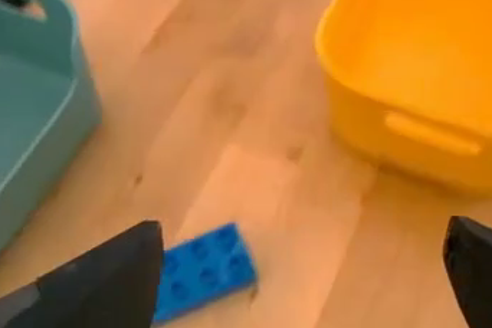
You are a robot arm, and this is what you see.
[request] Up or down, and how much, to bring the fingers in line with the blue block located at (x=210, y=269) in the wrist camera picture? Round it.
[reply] Down 0.09 meters
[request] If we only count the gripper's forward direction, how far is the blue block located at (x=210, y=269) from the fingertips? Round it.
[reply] 0.12 meters
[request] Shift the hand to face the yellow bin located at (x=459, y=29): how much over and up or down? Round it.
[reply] Right 0.12 meters, then up 0.03 meters
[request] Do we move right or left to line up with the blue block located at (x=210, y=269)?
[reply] Left
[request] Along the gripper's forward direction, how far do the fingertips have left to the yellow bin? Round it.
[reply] 0.24 meters
